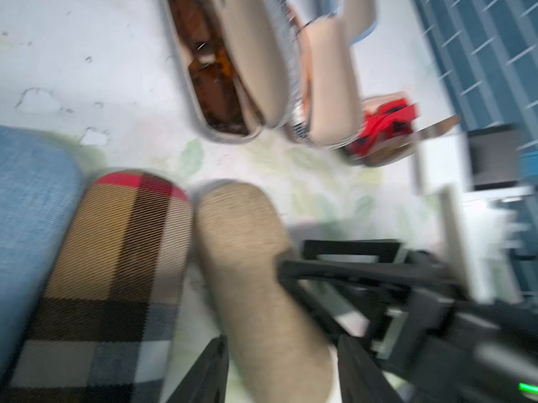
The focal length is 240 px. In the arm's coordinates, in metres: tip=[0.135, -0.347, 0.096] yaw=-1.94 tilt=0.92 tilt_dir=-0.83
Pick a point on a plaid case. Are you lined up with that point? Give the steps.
Plaid case: at (95, 350)
Going straight down, the gripper lands at: (229, 321)
Offset right in the picture ≈ -0.066 m
Offset up in the picture ≈ -0.007 m
Picture right, in the arm's axes = (cos(yaw), sin(yaw)) = (cos(-1.94), sin(-1.94)) = (-0.361, -0.933)
Picture up, in the arm's axes = (-sin(yaw), cos(yaw)) = (0.933, -0.361)
Move = offset right × picture right + offset up × picture up = -0.066 × (-0.361, -0.933) + (-0.007) × (0.933, -0.361) = (0.017, 0.064) m
Goal = tip + move = (0.135, -0.347) + (0.017, 0.064) = (0.152, -0.283) m
Distance to move = √(0.017² + 0.064²) = 0.066 m
Lined up (within 0.02 m)? 0.066 ≥ 0.02, so no
